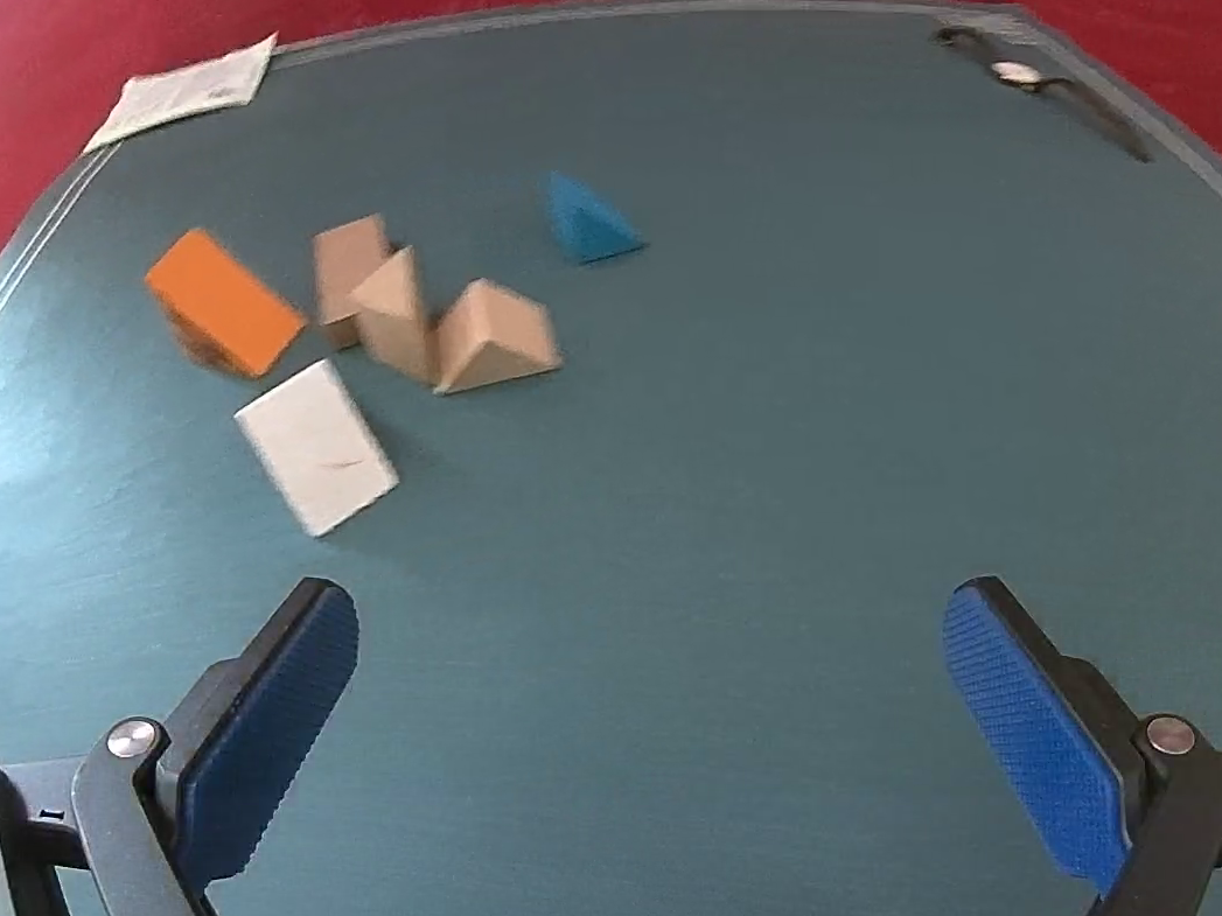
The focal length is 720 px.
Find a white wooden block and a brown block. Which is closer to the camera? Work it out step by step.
White wooden block: pixel (304, 431), depth ≈ 18.3 cm
Brown block: pixel (491, 336), depth ≈ 21.1 cm
Comparison: 18.3 < 21.1
Answer: white wooden block
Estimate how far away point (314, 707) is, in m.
0.087
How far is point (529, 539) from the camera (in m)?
0.182
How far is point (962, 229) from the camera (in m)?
0.280
